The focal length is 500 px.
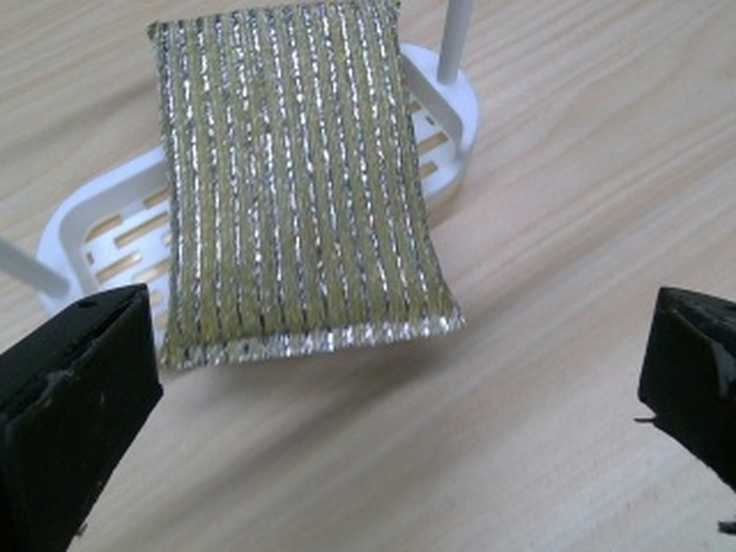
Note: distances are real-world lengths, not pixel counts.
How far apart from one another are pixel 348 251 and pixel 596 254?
0.324ft

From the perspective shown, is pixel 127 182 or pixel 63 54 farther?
pixel 63 54

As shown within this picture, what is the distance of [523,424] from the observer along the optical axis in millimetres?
173

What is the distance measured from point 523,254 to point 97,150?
18.2cm

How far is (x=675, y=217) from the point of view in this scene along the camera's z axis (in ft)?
0.651

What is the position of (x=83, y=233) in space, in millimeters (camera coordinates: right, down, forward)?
(-106, -16, 181)

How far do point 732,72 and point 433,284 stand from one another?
0.574ft

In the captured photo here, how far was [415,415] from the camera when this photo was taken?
0.571 ft

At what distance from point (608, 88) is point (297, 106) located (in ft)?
0.449

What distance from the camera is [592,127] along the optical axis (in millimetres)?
211

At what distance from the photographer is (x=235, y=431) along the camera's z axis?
17.2cm

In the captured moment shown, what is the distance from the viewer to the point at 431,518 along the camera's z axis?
16.3 cm

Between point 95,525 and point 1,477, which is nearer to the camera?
point 1,477

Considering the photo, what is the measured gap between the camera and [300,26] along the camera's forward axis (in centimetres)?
18.4

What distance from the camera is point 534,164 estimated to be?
0.674 feet

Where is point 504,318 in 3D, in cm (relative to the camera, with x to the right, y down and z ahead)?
(5.0, 1.6, 18.5)

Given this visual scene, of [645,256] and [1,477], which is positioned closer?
[1,477]

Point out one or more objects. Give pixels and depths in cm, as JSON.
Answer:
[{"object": "white slotted plastic holder tray", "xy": [111, 224], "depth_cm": 18.4}]
